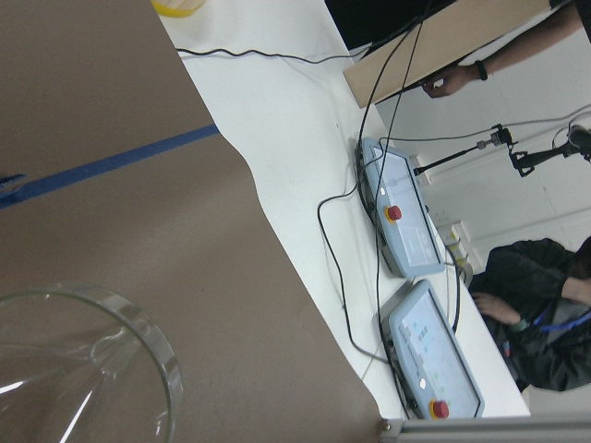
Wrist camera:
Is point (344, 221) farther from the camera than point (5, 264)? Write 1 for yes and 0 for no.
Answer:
1
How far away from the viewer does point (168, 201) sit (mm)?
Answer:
343 millimetres
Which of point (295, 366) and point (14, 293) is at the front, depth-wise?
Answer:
Point (14, 293)
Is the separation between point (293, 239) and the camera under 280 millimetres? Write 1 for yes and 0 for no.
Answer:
0
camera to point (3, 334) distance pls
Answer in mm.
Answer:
233 millimetres
